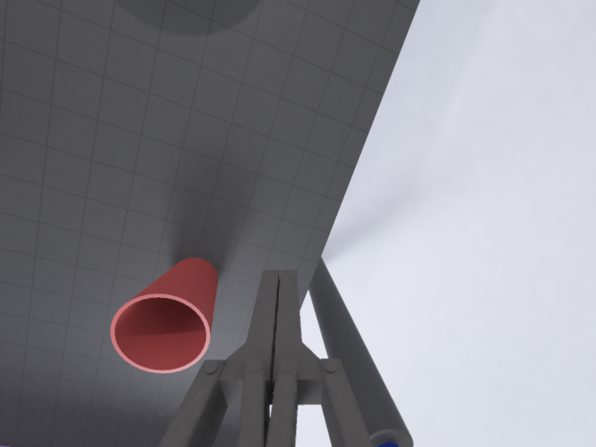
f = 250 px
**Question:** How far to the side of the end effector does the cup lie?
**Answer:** Left by 12.1 cm

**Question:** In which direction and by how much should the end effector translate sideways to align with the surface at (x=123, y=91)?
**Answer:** Left by 15.1 cm

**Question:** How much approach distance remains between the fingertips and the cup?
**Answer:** 6.3 cm

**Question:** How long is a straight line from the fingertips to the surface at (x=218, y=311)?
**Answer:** 20.5 cm

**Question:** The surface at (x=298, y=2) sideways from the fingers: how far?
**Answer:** Right by 1.1 cm

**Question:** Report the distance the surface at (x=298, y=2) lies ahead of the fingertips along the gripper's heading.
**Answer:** 20.5 cm

